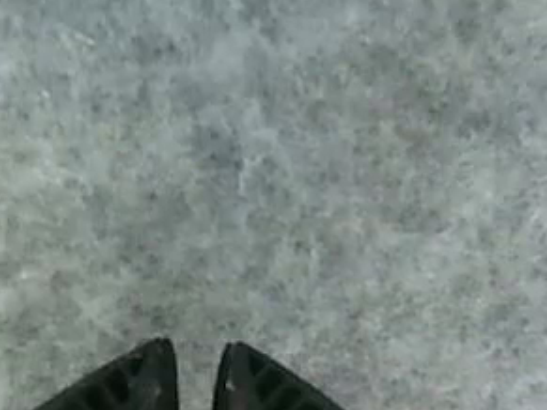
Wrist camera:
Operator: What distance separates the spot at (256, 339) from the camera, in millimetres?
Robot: About 126 mm
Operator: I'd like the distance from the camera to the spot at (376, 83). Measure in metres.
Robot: About 0.124 m
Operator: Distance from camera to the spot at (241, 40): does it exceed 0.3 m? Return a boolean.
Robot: False
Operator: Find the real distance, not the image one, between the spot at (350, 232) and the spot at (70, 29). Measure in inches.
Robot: About 1.9 in
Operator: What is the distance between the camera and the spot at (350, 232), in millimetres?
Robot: About 126 mm
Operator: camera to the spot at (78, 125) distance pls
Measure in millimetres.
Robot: About 117 mm
